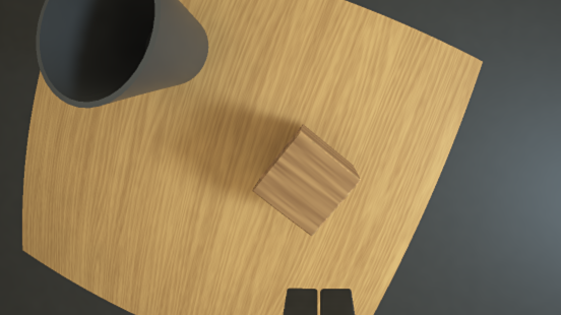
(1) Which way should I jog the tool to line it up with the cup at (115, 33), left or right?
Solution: left
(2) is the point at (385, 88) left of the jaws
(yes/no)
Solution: no
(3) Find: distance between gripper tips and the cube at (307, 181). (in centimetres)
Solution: 12.0cm
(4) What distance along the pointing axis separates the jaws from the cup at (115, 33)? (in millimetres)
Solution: 122mm
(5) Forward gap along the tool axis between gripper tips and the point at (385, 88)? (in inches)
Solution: 6.7in
